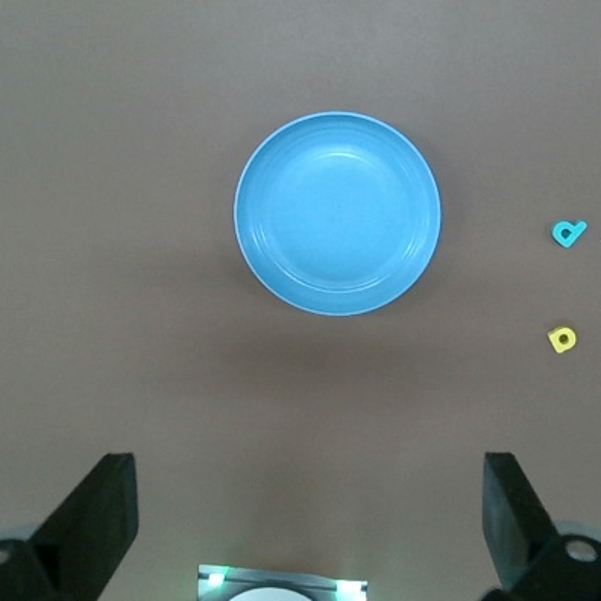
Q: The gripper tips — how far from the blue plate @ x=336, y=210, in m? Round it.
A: ~0.43 m
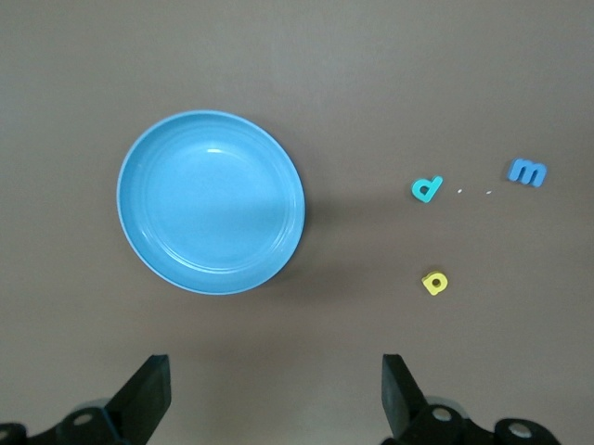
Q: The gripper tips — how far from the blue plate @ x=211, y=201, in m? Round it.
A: ~0.26 m
